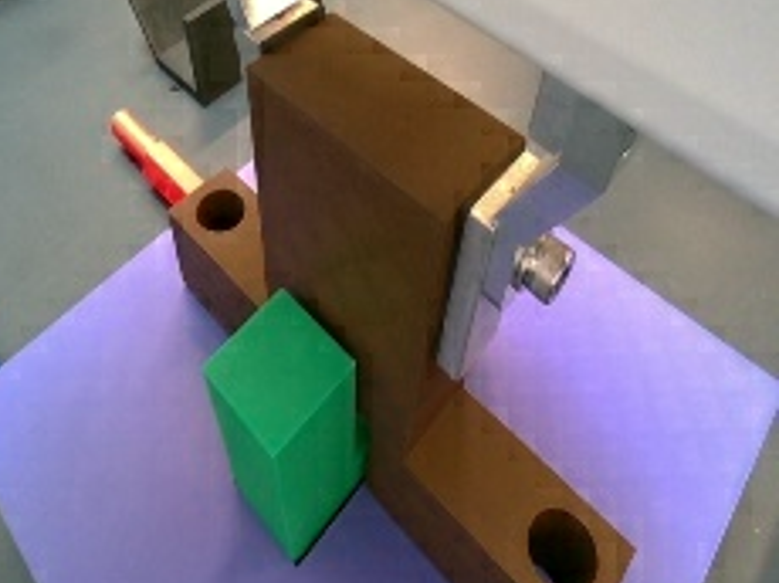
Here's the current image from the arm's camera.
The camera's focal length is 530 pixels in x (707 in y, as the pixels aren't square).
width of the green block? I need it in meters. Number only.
0.062

